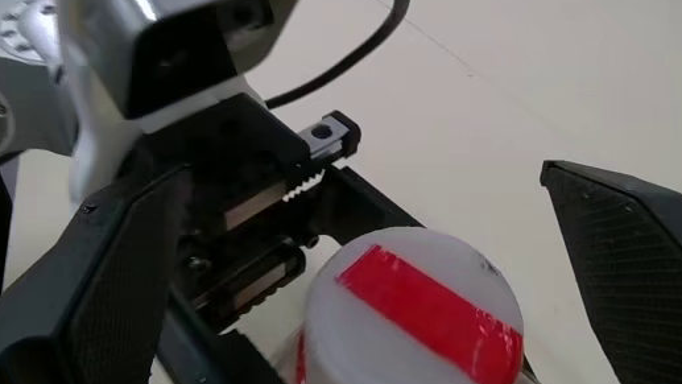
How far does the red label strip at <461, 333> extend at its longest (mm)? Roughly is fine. ~37 mm
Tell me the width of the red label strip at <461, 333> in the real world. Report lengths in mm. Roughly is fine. ~12 mm
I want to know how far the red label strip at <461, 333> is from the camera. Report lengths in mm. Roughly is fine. ~100 mm
